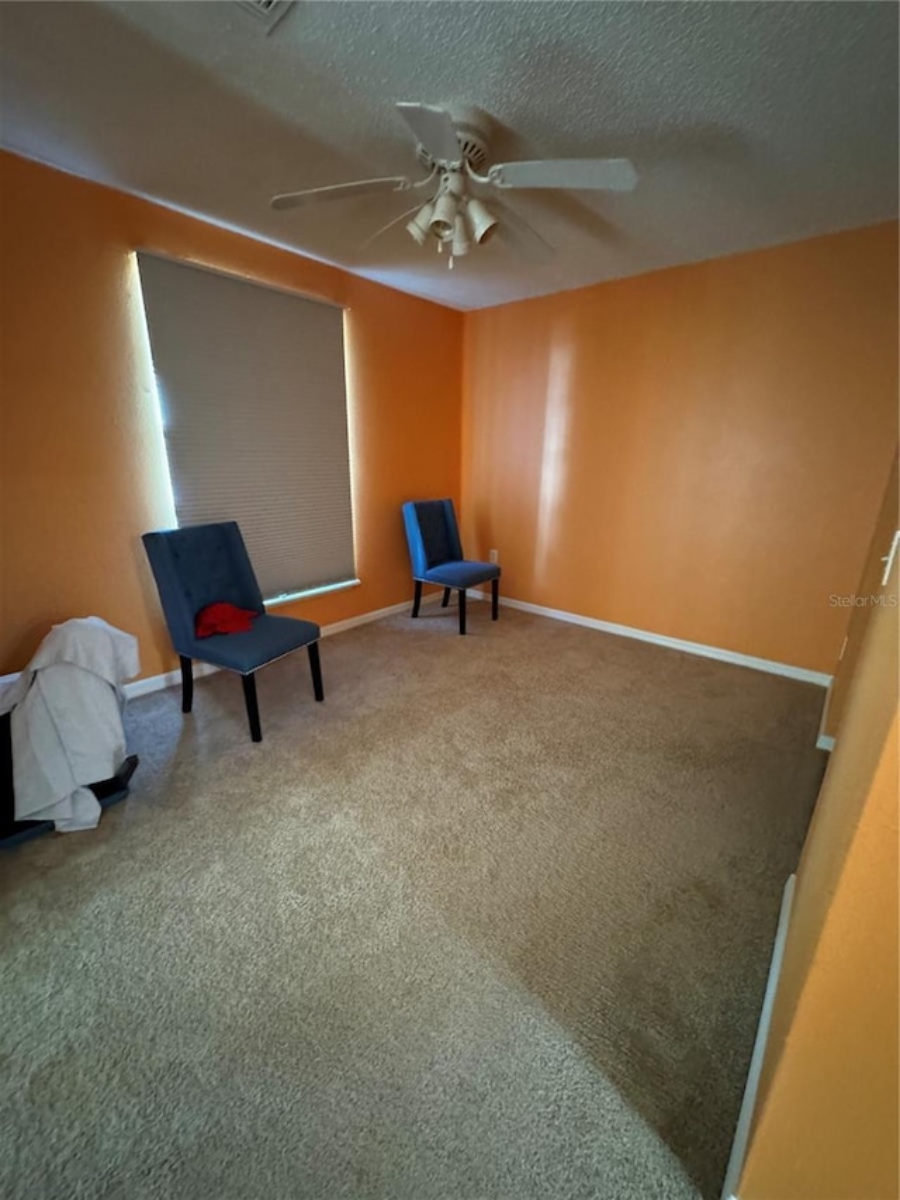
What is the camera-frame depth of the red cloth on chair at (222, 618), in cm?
247.5
